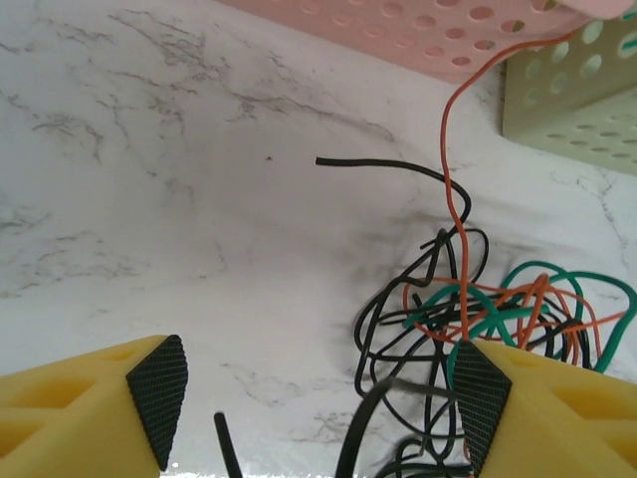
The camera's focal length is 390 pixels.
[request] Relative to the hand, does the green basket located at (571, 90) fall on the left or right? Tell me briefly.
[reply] Right, I think.
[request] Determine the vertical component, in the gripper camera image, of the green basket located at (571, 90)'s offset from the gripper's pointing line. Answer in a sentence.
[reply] You need 1.9 inches up.
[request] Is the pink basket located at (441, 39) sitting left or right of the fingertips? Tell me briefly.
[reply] right
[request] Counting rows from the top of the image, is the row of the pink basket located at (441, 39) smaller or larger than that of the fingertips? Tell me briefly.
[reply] The row number is smaller for the pink basket located at (441, 39).
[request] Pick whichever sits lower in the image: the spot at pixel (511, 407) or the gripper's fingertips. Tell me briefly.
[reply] The spot at pixel (511, 407) is lower in the image.
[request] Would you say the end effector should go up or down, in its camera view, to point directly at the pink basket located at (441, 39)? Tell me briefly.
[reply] Up, in the camera frame.
